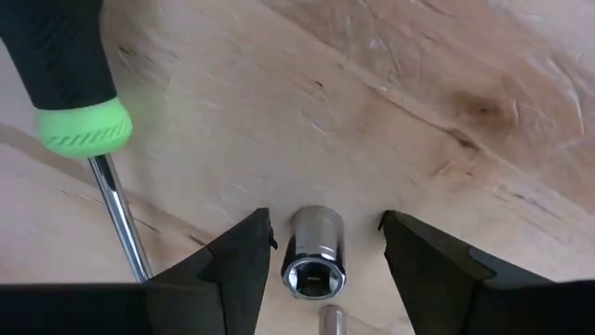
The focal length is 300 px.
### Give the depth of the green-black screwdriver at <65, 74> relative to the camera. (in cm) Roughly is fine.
7 cm

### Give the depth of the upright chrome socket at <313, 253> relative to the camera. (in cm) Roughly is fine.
9 cm

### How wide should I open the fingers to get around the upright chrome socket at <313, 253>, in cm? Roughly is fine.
2 cm

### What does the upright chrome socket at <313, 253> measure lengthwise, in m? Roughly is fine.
0.03 m

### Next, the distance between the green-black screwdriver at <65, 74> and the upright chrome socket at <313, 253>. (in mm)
82 mm

